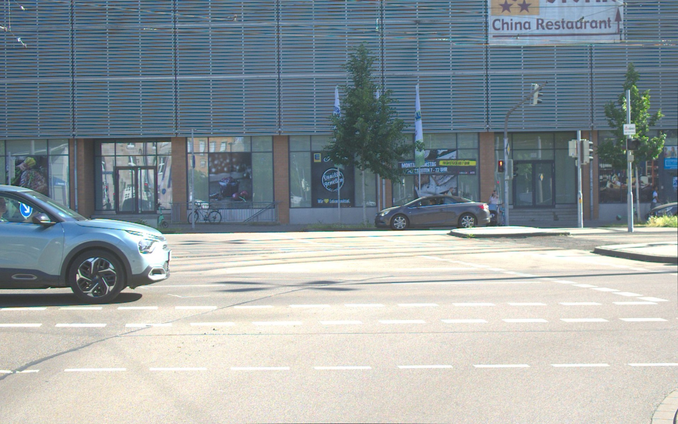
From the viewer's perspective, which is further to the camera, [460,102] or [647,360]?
[460,102]

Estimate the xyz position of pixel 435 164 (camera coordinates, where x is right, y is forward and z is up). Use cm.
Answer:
(513, 6294, 225)

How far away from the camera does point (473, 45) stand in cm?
6217

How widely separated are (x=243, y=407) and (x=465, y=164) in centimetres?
5510

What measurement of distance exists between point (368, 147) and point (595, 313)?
3982 centimetres

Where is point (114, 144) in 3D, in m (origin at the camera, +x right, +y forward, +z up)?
(-12.03, 65.65, 3.41)

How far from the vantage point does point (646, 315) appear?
46.8ft

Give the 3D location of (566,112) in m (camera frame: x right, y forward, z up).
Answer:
(11.77, 62.11, 4.82)

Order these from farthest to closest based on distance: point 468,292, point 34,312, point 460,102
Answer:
point 460,102 > point 468,292 > point 34,312

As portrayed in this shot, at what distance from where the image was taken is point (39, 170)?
63753 millimetres

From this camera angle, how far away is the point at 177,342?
1171 centimetres

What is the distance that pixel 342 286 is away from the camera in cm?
1806

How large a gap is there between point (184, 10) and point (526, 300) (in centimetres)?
4939

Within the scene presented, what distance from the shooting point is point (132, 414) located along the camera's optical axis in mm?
8172

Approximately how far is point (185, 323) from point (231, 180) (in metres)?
50.2

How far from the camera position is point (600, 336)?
41.0ft

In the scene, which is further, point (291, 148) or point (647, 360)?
point (291, 148)

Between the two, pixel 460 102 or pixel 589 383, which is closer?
pixel 589 383

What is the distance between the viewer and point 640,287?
17.8m

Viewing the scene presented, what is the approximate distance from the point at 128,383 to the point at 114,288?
6.25 metres

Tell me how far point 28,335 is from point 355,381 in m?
4.13

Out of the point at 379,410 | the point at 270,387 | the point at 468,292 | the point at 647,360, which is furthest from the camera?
the point at 468,292

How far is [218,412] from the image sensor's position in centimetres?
836
